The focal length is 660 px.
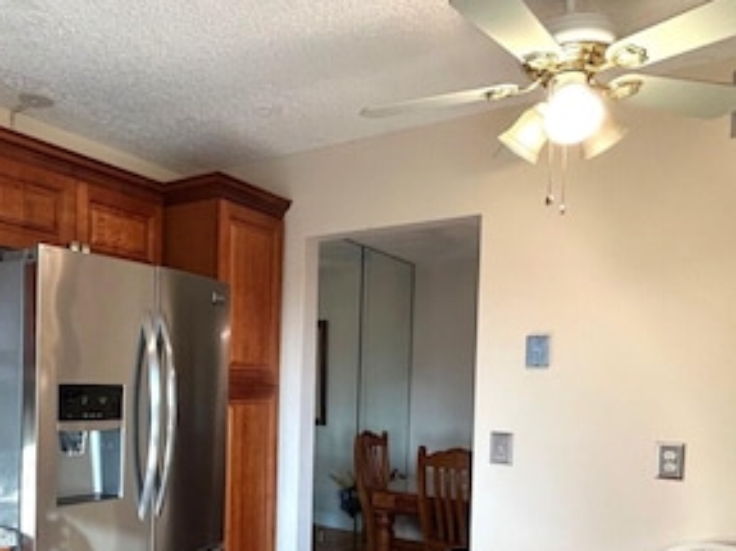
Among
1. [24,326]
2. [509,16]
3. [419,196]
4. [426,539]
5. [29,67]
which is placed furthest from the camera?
[426,539]

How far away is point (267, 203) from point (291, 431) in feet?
3.58

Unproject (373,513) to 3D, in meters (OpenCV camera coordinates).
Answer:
(0.02, 1.55, 4.12)

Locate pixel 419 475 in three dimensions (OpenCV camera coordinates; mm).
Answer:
(281, 1193, 3845)

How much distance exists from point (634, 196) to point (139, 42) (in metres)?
1.77

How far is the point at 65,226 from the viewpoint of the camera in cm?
248

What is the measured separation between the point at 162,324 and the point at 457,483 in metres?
2.19

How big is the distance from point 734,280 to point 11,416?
7.80 ft

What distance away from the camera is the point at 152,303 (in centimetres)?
230

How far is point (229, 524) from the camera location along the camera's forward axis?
2756mm

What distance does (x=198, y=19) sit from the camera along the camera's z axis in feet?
6.91

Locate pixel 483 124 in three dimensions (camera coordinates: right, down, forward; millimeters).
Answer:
(418, -561, 2939)

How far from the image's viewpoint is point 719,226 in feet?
8.17

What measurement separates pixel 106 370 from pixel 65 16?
1077 millimetres

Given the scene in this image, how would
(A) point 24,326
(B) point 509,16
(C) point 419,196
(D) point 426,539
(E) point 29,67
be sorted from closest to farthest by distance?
(B) point 509,16 < (A) point 24,326 < (E) point 29,67 < (C) point 419,196 < (D) point 426,539

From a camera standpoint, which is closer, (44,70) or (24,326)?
(24,326)

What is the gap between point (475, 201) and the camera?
2.91 m

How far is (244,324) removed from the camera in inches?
117

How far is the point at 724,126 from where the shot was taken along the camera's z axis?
2.53 metres

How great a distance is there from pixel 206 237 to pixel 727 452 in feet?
6.91

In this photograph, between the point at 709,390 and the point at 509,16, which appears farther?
the point at 709,390

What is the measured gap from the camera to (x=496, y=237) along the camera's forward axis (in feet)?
9.32

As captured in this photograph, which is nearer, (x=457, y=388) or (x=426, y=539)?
(x=426, y=539)
